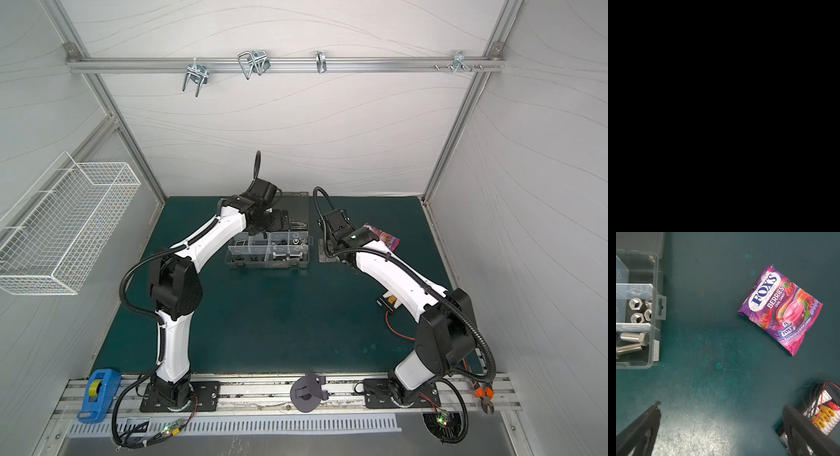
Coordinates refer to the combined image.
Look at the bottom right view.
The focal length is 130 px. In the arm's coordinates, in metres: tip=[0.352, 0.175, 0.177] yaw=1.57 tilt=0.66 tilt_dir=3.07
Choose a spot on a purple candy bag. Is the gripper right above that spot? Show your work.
Purple candy bag: pixel (783, 310)
Where the gripper would land: (715, 383)
Gap right in the image ~ 0.135 m
Gap up in the image ~ 0.136 m
Image right, in the arm's axes = (cos(yaw), sin(yaw)) = (cos(1.57), sin(1.57)) = (0.001, 1.000)
Image up, in the arm's axes = (-sin(yaw), cos(yaw)) = (-1.000, 0.001)
Move = gap right * image right + gap up * image up = 0.135 * (0.001, 1.000) + 0.136 * (-1.000, 0.001) = (-0.136, 0.135) m
New position = tip + move = (0.352, 0.175) + (-0.136, 0.135) = (0.216, 0.310) m
Distance to move = sqrt((-0.136)**2 + 0.135**2) = 0.192 m
Lined up (within 0.02 m)? 0.192 >= 0.02, so no
